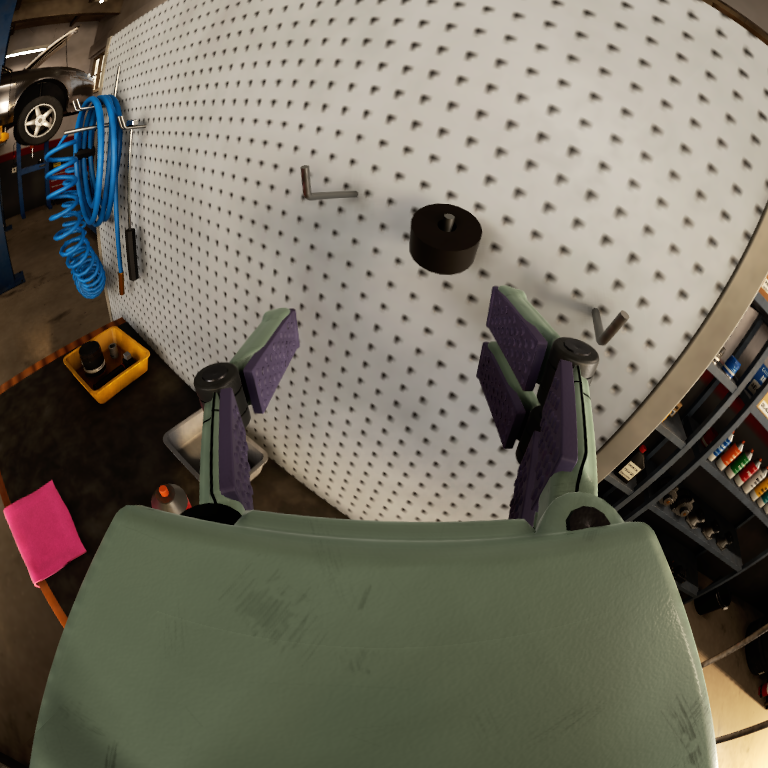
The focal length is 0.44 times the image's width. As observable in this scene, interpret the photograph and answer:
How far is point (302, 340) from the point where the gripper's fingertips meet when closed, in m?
0.382

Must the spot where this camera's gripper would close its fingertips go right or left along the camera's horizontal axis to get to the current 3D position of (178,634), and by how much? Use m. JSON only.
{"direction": "left", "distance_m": 0.025}

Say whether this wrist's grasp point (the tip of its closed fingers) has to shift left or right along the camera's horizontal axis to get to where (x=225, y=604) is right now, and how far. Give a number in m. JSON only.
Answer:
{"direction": "left", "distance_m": 0.020}

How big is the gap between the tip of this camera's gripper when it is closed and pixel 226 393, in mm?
66

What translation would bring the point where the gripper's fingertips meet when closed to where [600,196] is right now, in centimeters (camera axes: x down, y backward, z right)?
(-14.7, -8.7, 18.5)

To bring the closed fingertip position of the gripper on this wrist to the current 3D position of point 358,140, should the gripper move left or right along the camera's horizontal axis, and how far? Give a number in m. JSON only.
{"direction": "left", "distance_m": 0.030}

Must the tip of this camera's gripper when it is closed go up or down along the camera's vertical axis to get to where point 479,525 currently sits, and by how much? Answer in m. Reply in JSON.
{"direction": "down", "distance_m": 0.036}

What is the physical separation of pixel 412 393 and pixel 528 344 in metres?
0.338

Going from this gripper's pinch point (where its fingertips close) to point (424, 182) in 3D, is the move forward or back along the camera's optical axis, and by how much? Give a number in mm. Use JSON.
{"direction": "forward", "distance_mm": 162}

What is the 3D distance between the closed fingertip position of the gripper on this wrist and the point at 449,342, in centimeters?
25.1

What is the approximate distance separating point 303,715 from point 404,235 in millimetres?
366

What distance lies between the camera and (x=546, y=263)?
10.77 inches

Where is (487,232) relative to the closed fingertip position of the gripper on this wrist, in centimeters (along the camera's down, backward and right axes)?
(-12.9, -15.8, 9.6)

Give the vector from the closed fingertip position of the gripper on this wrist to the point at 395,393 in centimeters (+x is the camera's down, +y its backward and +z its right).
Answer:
(2.8, -31.6, 1.3)

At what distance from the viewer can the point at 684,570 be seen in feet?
4.689

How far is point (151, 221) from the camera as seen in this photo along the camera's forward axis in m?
0.567

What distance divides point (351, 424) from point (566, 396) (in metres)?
0.468

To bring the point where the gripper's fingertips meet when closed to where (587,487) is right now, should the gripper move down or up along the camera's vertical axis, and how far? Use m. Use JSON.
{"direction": "down", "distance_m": 0.035}

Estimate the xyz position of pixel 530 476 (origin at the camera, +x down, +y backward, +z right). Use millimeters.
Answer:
(25, -82, 39)

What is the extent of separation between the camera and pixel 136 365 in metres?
0.727
